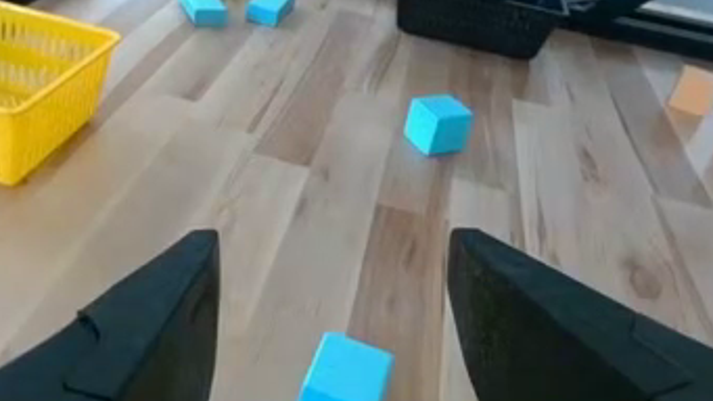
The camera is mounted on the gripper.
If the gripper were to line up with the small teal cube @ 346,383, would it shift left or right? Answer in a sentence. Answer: To center on the small teal cube @ 346,383, the arm must translate right.
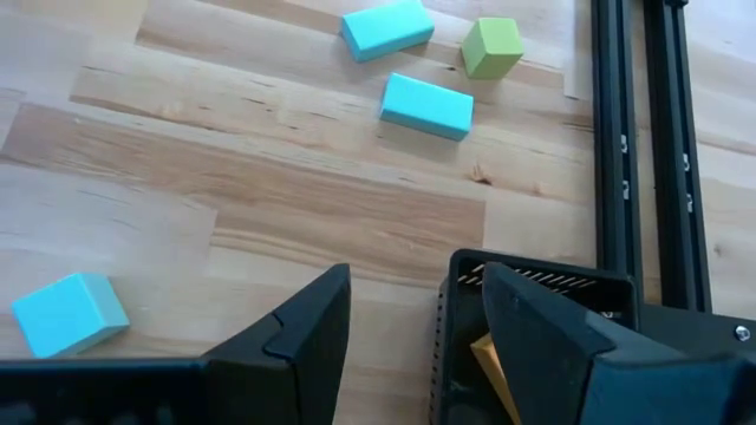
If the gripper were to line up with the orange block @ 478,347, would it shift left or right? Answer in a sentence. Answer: To center on the orange block @ 478,347, the arm must translate right.
